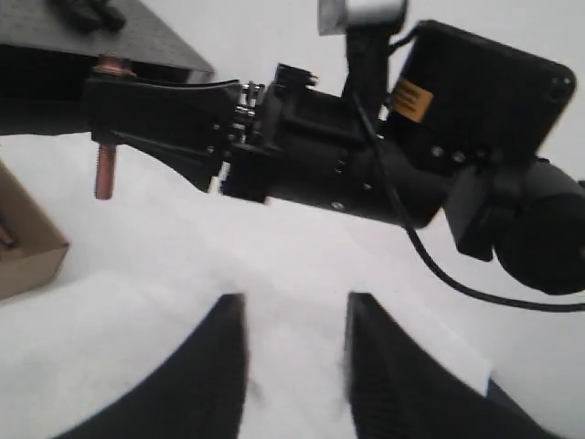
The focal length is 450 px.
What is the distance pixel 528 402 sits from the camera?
2.118ft

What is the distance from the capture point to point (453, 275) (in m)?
0.67

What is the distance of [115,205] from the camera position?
50.2cm

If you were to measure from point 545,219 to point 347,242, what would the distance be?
49.7 cm

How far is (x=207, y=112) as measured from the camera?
0.24 metres

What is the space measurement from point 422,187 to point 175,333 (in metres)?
0.28

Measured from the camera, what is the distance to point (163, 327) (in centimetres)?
41.7

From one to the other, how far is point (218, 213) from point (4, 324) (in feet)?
0.95

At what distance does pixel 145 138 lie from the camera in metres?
0.25

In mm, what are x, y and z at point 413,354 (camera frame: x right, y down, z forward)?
(23, 29, 85)

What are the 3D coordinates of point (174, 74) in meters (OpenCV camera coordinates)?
(-0.199, -0.210, 0.758)

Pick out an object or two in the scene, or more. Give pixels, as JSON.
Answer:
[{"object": "sleeved bolt", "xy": [105, 175]}]

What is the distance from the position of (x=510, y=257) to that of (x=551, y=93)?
0.282 feet

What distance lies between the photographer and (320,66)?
70.4 cm

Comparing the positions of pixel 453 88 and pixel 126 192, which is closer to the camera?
pixel 453 88

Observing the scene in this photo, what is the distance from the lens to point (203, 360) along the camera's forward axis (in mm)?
83

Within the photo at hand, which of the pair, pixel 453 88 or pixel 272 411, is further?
pixel 272 411

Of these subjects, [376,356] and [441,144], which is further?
[441,144]
